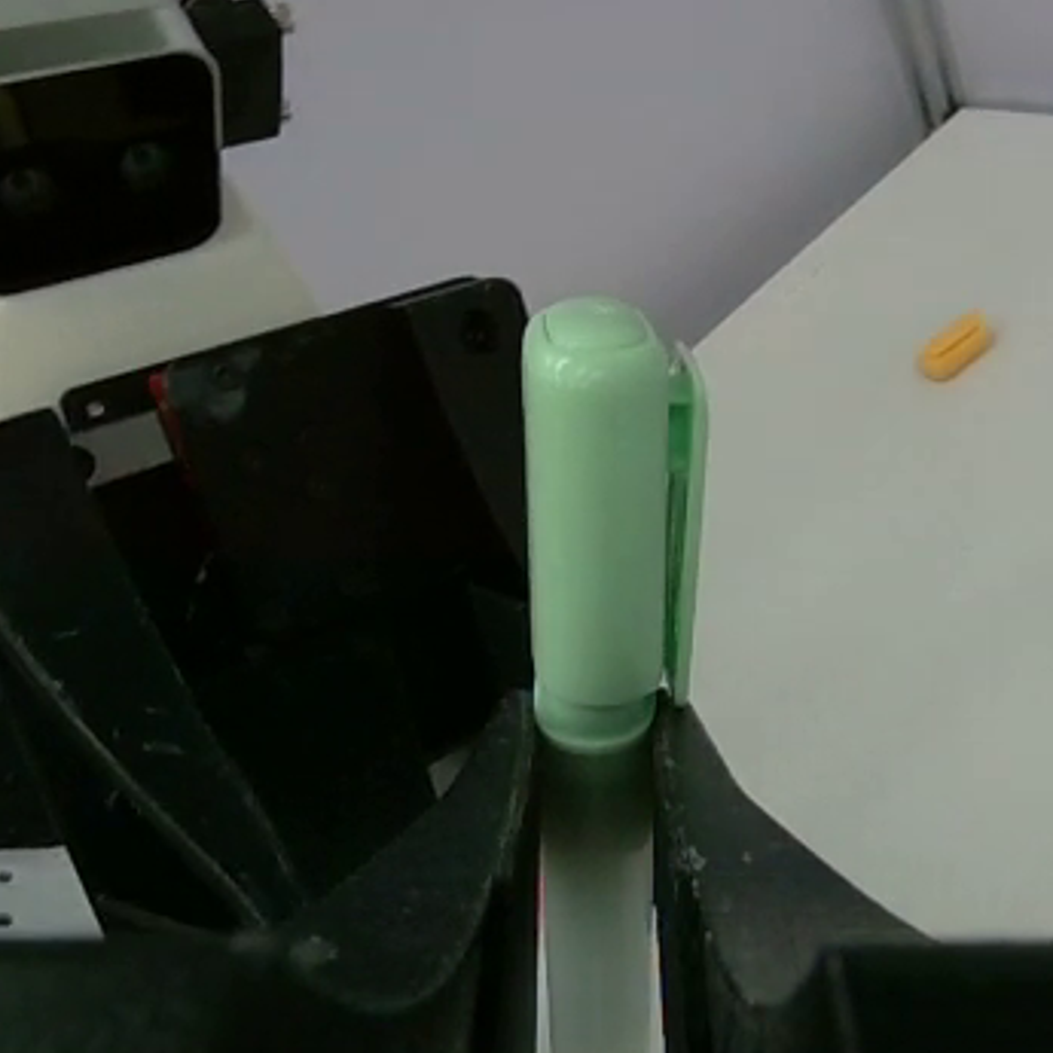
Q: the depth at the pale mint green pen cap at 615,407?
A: 114 millimeters.
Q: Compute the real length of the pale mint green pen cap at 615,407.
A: 49 millimeters.
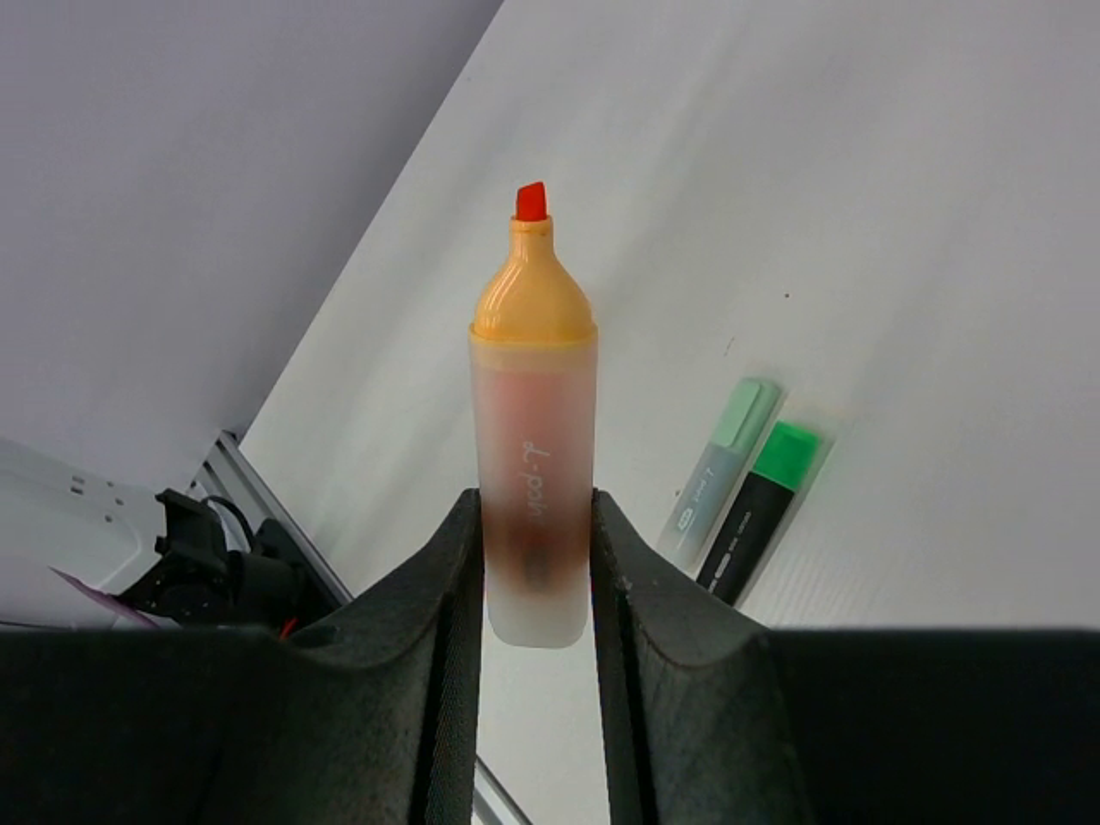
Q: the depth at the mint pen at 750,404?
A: 383 millimeters.
